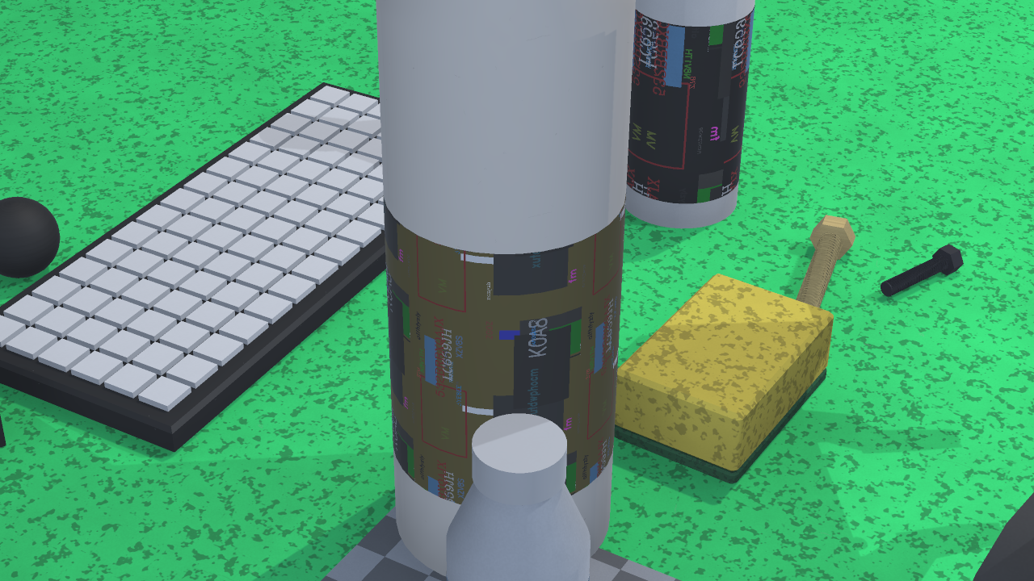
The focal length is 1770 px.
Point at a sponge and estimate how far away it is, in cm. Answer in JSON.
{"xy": [722, 377], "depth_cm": 74.6}
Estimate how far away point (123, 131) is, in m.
0.997
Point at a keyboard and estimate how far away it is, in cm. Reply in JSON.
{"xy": [209, 277], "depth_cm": 84.3}
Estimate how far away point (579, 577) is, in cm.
57.0
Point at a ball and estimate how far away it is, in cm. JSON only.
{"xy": [26, 237], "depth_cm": 84.7}
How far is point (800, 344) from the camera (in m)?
0.767
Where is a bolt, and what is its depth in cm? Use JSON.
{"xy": [825, 257], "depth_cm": 86.7}
